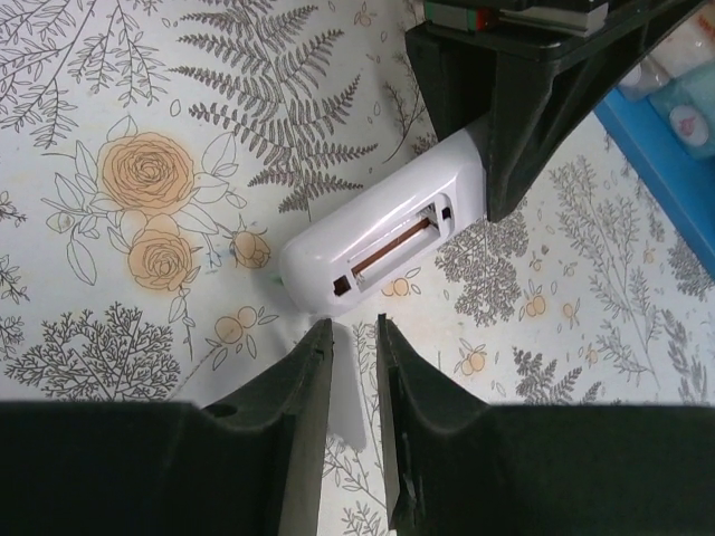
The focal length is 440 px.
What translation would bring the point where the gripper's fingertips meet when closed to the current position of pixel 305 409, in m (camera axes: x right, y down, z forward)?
(-0.009, 0.009, -0.059)

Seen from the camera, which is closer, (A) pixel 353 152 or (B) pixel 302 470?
(B) pixel 302 470

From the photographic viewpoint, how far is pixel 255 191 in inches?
8.47

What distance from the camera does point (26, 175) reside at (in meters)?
0.179

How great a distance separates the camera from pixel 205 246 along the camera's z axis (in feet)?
0.659

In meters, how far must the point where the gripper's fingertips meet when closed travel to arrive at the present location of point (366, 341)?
0.074

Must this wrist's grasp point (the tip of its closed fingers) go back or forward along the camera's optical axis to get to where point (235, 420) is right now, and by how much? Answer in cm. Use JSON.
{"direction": "back", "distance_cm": 8.0}

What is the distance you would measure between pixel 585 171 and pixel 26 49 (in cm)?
33.1

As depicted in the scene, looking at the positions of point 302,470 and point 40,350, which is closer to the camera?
point 302,470

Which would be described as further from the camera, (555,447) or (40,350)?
(40,350)

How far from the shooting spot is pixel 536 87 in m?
0.141

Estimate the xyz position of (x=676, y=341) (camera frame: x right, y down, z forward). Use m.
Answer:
(0.229, 0.049, 0.311)

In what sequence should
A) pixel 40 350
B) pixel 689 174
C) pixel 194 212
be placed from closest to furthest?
pixel 40 350 → pixel 194 212 → pixel 689 174

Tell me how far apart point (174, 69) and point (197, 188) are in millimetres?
61

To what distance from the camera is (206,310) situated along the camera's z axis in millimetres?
195

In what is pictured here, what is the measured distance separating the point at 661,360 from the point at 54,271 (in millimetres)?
363

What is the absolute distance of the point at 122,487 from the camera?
0.031m

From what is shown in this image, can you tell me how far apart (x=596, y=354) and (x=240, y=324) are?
0.730 ft

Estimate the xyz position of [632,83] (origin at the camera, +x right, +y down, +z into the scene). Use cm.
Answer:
(19.8, -13.6, 31.2)

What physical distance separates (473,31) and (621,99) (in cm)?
23.7

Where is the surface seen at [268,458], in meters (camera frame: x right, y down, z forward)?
(-0.011, 0.024, 0.056)

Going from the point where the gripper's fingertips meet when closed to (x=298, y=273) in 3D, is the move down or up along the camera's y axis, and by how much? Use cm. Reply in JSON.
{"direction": "up", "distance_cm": 1.9}

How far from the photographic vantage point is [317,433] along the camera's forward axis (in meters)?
0.118

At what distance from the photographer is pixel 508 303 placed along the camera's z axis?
0.261 meters

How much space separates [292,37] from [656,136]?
0.280 m

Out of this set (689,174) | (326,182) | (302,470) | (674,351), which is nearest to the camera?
(302,470)

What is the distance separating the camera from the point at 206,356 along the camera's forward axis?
19.2 centimetres
